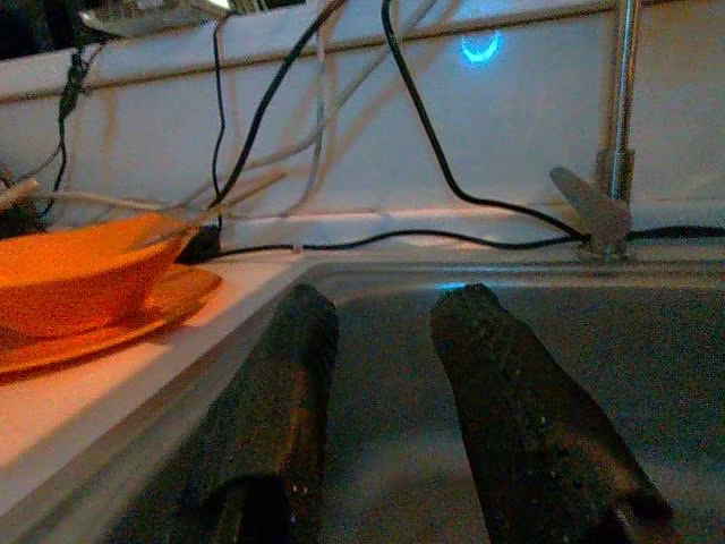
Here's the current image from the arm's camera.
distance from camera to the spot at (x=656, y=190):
39.6 cm.
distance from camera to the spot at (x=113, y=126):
52.1 cm.
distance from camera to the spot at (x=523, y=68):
38.7 cm.
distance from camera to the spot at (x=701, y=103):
36.3 cm.
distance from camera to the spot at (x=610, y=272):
34.9 cm.
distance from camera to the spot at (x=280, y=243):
49.4 cm.
